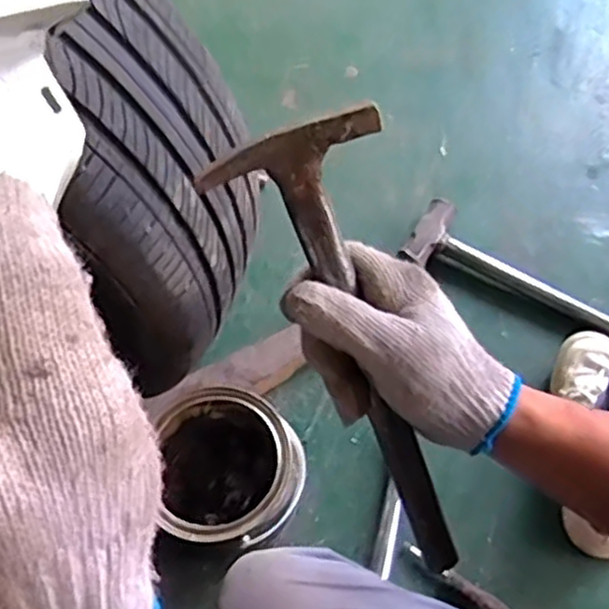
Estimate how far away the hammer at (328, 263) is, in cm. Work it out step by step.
Opposite edges: (355, 107), (435, 572)
Real span across the line of sight ≈ 27.1 cm
Span in pixels = √((435 - 355)² + (572 - 107)²) = 472 px
Focal length ≈ 720 px
Depth = focal length × real span / span in pixels = 720 × 27.1 / 472 = 41.3 cm
